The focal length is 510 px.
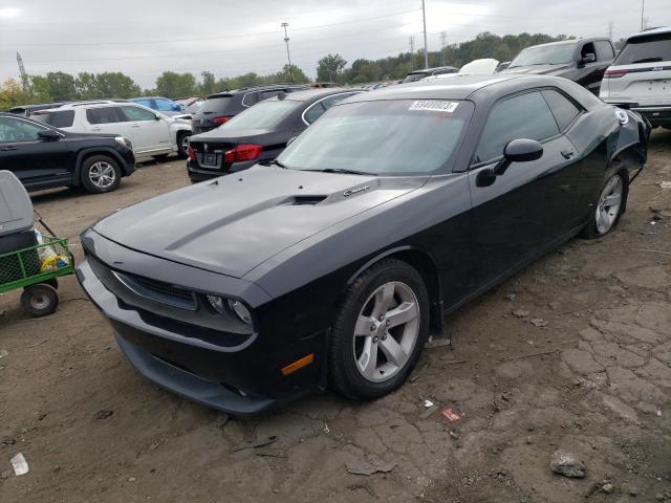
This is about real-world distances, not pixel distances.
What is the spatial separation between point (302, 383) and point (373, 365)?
0.47m

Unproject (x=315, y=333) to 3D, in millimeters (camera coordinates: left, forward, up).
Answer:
(94, 2355, -378)

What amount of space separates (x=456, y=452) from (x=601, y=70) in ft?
36.8

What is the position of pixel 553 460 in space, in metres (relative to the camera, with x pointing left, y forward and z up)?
(-0.97, 2.28, -0.93)

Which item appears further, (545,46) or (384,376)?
(545,46)

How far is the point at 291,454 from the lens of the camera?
2453mm

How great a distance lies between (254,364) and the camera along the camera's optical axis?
220 cm

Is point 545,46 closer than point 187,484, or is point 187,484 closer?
point 187,484

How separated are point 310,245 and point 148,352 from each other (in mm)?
1067

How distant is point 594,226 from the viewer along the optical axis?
4.73m

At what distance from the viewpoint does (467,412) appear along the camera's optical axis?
264 cm

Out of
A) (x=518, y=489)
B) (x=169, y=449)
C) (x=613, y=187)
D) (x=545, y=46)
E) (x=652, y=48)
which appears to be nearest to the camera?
(x=518, y=489)

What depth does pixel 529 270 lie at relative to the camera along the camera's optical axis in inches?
170

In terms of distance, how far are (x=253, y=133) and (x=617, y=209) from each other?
4310 mm

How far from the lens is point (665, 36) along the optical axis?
7848 millimetres

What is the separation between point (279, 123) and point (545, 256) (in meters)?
3.86

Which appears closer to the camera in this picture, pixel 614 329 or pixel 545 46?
pixel 614 329

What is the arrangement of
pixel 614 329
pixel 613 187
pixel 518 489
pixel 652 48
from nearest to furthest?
pixel 518 489, pixel 614 329, pixel 613 187, pixel 652 48

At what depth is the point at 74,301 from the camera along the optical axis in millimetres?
4539

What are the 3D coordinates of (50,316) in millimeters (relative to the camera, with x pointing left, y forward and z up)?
(2366, 4258, -545)

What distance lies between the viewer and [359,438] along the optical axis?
251 centimetres

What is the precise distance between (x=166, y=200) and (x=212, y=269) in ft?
4.22

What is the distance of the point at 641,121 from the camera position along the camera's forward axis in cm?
505
